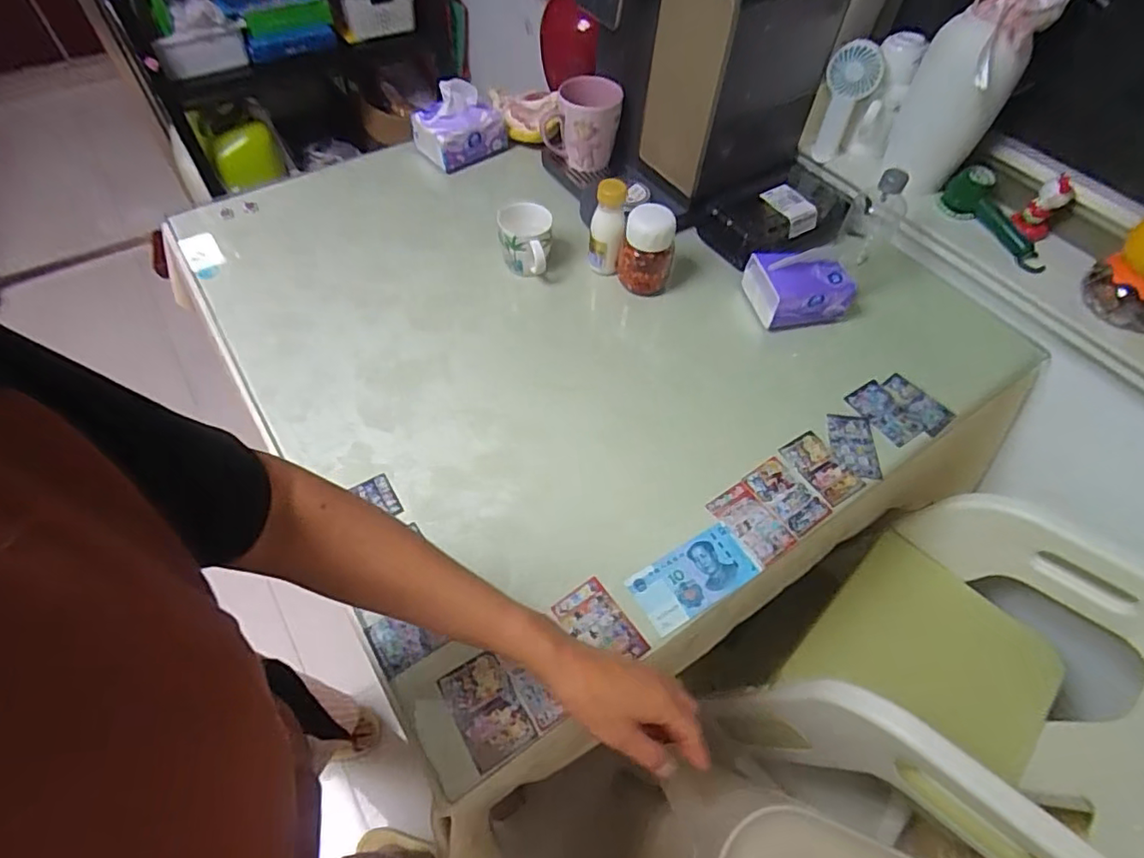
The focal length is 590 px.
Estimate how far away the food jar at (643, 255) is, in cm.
85.1
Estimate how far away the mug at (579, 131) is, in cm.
97.2
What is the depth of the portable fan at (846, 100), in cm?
92.3
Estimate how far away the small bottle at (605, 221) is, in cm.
85.8
